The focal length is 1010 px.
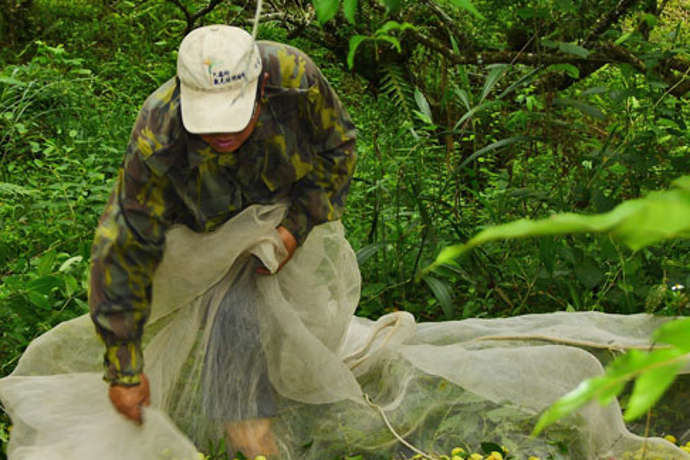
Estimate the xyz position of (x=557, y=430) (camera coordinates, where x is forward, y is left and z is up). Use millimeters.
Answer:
(2493, -515, -490)

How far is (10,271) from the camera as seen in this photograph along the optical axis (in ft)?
10.5

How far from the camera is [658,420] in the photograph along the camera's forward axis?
8.73 ft

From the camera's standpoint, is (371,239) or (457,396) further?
(371,239)

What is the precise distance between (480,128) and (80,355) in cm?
247

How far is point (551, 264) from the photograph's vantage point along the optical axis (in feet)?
10.4

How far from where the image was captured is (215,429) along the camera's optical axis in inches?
101

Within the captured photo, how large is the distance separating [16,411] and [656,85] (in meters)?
2.07

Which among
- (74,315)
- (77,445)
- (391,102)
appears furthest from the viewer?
(391,102)

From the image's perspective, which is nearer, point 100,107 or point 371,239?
point 371,239

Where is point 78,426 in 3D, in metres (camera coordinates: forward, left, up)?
(2.41, 0.65, -0.48)

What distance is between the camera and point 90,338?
8.68 feet

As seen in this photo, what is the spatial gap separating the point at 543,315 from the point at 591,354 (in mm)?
243

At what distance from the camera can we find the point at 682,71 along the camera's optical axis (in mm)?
3704

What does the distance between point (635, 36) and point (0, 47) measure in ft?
11.2

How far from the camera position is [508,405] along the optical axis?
2.55m

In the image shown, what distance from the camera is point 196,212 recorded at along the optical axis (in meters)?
2.41

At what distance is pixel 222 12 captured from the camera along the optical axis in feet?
16.4

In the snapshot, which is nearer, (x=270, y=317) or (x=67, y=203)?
(x=270, y=317)

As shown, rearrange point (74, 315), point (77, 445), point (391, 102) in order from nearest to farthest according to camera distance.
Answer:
point (77, 445), point (74, 315), point (391, 102)

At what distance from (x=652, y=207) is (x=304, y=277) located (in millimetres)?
2137

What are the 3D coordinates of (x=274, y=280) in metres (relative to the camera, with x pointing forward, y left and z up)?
(2.57, 0.18, -0.13)

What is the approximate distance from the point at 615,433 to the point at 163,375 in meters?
1.11
